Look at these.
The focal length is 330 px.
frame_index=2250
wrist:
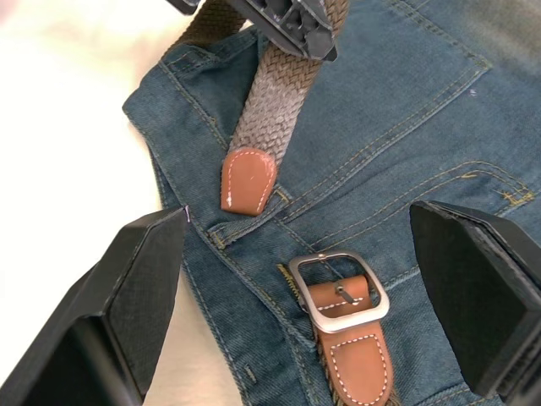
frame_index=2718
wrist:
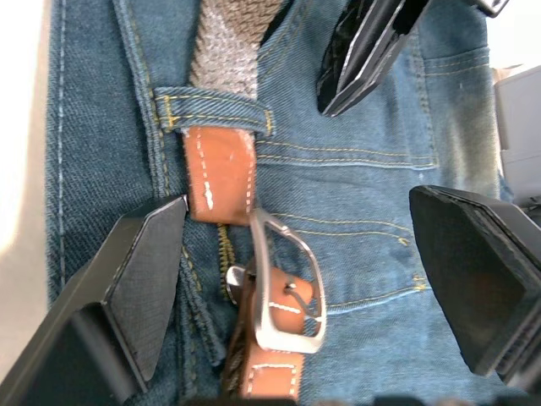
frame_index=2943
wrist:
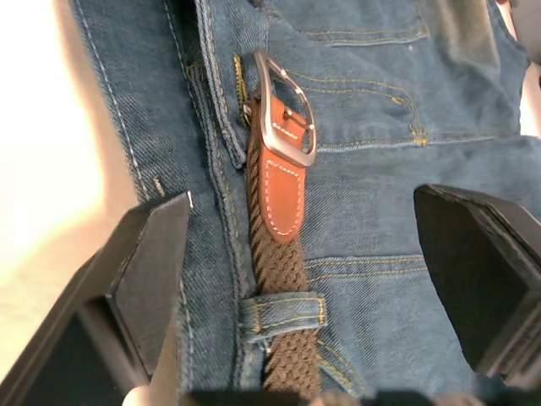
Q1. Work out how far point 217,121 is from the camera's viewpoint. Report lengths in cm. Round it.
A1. Around 13 centimetres

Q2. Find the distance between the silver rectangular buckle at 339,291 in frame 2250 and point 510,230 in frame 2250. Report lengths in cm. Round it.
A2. Around 11 centimetres

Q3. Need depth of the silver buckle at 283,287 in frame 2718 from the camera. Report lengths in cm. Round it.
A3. Around 11 centimetres

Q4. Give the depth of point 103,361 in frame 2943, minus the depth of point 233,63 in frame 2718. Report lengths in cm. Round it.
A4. -6 centimetres

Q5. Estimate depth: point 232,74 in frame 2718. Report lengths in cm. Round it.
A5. Around 12 centimetres

